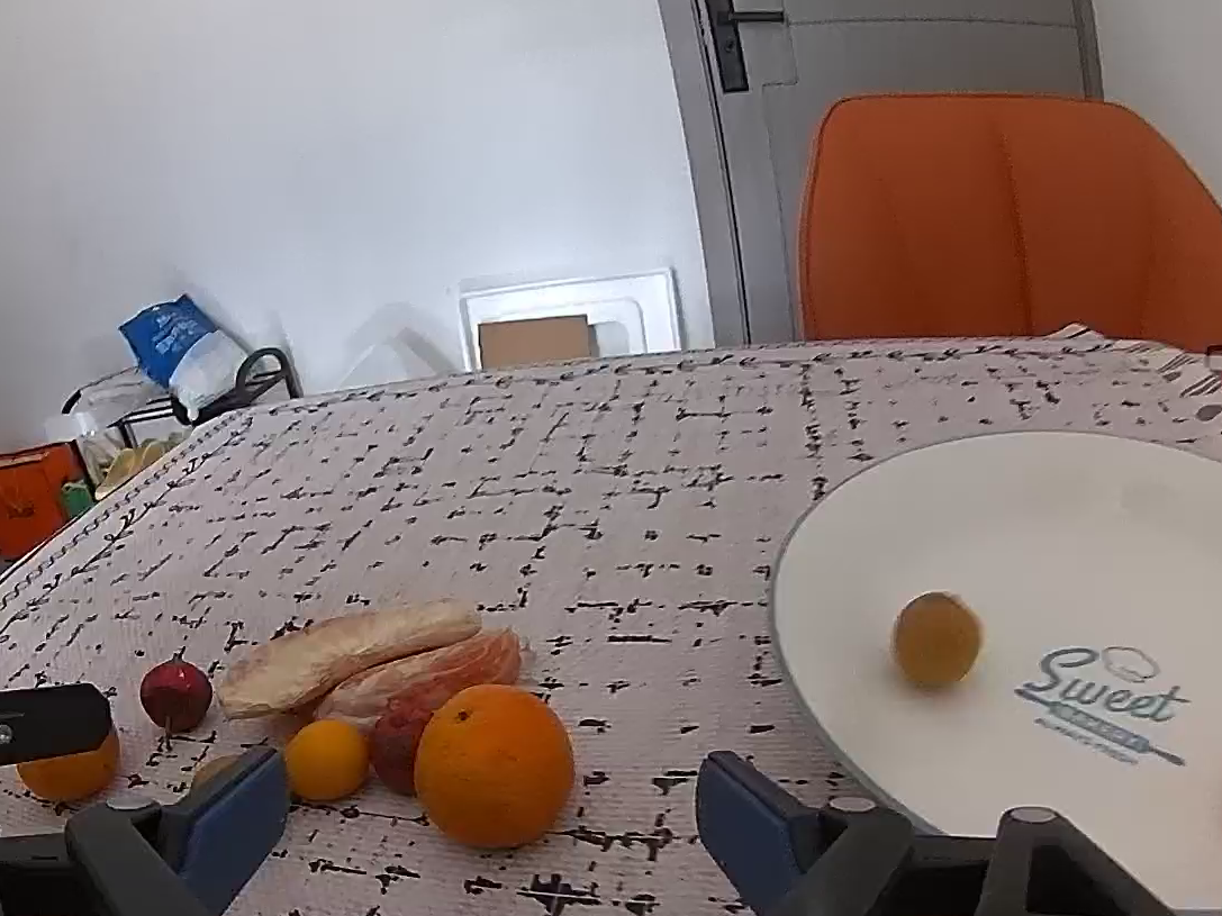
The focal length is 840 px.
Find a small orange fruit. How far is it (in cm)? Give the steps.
Position in the image: (494, 759)
Opposite edges: (461, 842), (528, 691)
Span in pixels = sqrt((528 - 461)**2 + (842 - 691)**2) = 165 px
Actual span ~ 4.2 cm
Distance from the camera = focal length * actual span / span in pixels = 840 * 4.2 / 165 = 21.4 cm
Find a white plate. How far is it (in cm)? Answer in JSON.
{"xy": [1168, 586], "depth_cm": 20.7}
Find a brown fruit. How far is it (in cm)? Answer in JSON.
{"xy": [937, 642], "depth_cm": 20.3}
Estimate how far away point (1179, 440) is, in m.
0.293
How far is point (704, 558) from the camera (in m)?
0.302
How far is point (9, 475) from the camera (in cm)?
225.4
